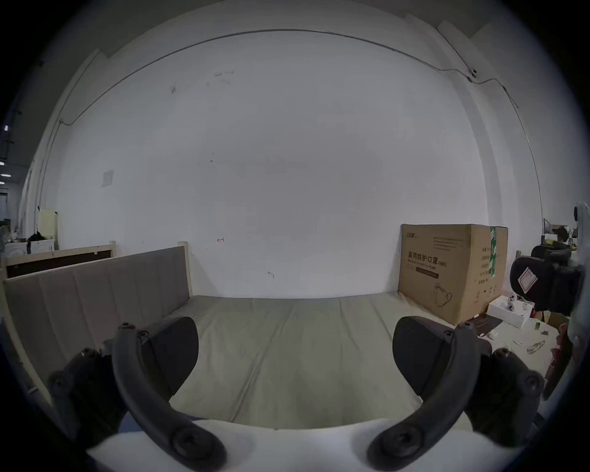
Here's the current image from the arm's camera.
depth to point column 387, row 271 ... 113.4 centimeters
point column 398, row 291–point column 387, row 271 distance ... 17.8 centimeters
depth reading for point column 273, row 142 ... 106.2 centimeters
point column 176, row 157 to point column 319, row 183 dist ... 108.9 centimeters
